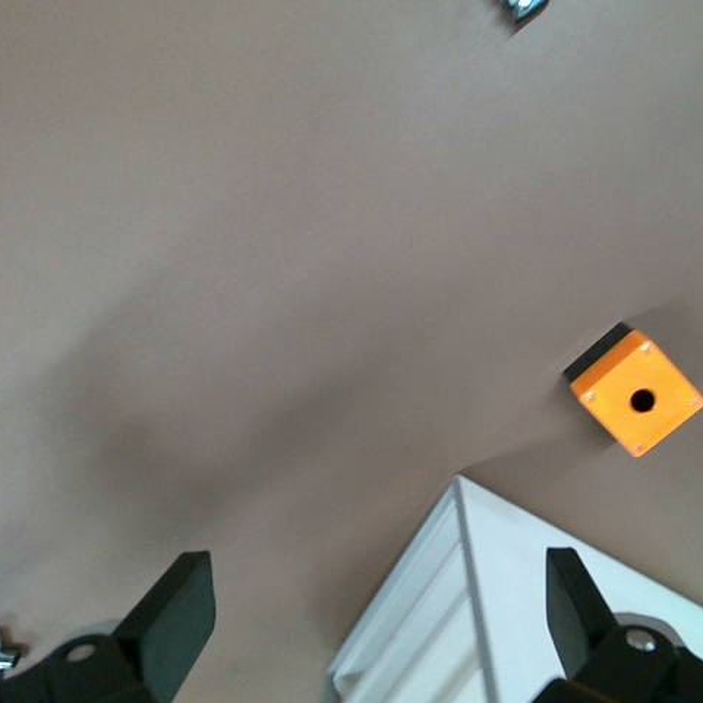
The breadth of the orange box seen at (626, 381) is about 0.09 m.
